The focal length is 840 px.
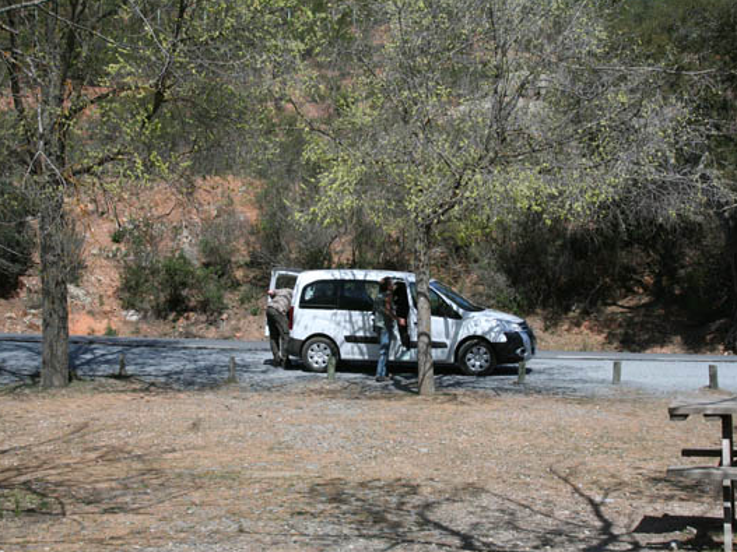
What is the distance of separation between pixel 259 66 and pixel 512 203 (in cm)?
454

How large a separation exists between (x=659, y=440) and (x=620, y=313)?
775 inches

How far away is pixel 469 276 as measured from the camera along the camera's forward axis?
31378mm

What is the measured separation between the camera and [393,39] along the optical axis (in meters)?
12.7

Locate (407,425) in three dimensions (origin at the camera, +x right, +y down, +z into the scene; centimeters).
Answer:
(52, 199, 1111)

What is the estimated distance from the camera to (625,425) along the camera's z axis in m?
11.0

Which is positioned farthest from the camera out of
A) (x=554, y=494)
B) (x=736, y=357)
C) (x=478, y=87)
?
(x=736, y=357)

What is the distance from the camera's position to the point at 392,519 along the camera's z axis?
22.8 ft

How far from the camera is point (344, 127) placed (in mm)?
13966

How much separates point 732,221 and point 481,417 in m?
16.7

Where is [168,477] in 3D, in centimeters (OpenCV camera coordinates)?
(-199, 201, 832)

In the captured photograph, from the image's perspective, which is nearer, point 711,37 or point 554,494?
point 554,494

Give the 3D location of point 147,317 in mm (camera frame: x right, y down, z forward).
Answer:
(-8106, 1539, 30635)

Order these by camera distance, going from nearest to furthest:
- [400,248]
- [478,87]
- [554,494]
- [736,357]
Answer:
1. [554,494]
2. [478,87]
3. [736,357]
4. [400,248]

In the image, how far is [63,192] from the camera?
1142 centimetres

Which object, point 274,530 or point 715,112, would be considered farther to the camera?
point 715,112

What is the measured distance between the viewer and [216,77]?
13573mm

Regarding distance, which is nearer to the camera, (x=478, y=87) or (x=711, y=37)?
(x=478, y=87)

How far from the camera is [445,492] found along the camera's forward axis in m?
7.80

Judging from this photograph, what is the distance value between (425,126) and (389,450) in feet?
17.2

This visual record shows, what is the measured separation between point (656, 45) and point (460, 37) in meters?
15.0

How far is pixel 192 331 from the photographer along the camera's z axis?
29.8m

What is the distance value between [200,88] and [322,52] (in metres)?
2.31
